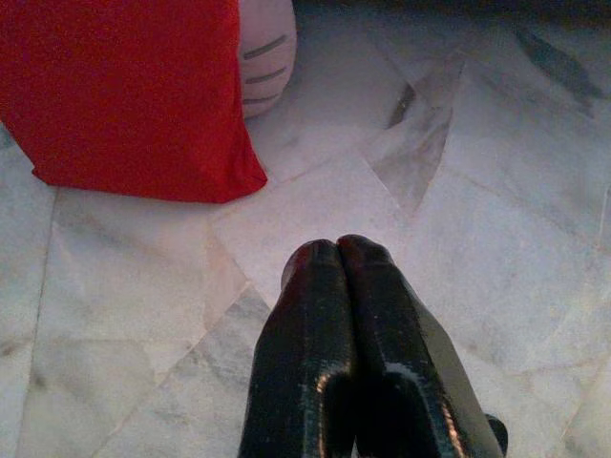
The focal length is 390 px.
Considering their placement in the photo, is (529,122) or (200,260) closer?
(200,260)

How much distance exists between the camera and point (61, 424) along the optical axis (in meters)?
0.612

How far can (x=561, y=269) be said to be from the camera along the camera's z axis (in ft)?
2.300

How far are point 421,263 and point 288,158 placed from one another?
0.999 feet

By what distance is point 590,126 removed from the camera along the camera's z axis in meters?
0.768

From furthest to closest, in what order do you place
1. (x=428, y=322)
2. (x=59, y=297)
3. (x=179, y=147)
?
(x=59, y=297) → (x=179, y=147) → (x=428, y=322)

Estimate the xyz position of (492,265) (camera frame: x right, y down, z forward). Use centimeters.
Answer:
(33.0, 6.7, 69.3)

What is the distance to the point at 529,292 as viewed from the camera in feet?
2.263

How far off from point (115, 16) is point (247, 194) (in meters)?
0.334

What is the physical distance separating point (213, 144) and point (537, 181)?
1.963ft

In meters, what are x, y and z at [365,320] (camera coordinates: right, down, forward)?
(0.009, 0.015, 0.063)

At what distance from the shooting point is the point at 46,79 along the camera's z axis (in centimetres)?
46.2

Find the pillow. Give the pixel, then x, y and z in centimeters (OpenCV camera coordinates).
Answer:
(125,95), at (-22.8, -16.5, 47.5)

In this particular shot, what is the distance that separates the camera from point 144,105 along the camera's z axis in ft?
1.593

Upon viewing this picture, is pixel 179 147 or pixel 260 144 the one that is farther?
pixel 260 144

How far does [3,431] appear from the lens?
0.606 meters

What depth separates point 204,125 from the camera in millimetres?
521

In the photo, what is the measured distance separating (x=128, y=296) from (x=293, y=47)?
491mm
